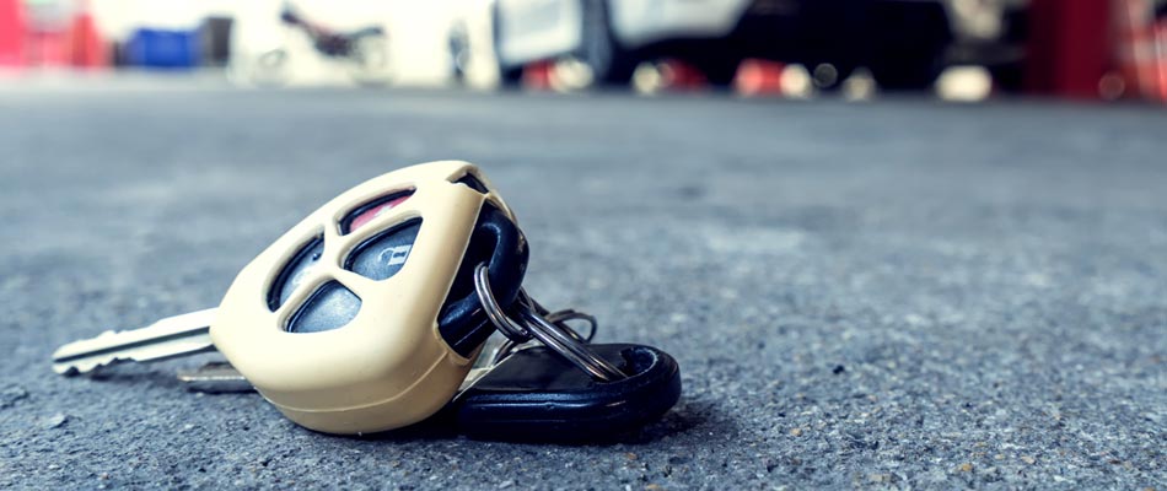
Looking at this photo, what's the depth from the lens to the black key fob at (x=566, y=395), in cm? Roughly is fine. 26 centimetres
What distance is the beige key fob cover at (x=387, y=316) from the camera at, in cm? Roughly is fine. 26 centimetres
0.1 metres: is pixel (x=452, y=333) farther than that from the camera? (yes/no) yes
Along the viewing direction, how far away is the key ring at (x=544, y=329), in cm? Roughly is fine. 27 centimetres
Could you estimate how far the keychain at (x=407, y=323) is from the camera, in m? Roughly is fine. 0.26 metres
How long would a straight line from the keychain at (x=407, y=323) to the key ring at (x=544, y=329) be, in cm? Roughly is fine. 3 centimetres
